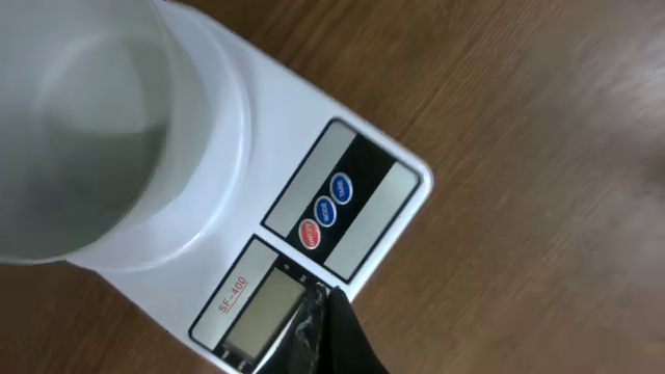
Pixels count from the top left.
**I'd like the distance from the camera to point (331, 237). Use centimeters.**
17.4 cm

**Identify whichever of point (411, 175) and point (75, 329) lies farther from the camera.**
point (75, 329)

**distance point (75, 329) and point (280, 75)
Use centimeters.**
20.9 cm

**Based on this photo, what's the distance between point (31, 191) and point (440, 179) (centimeters)?**
20.0 cm

**Distance of point (440, 179) from the lens (centimeters)?**
18.4 cm

**Range to point (280, 75) (centimeters)?**
17.5 cm

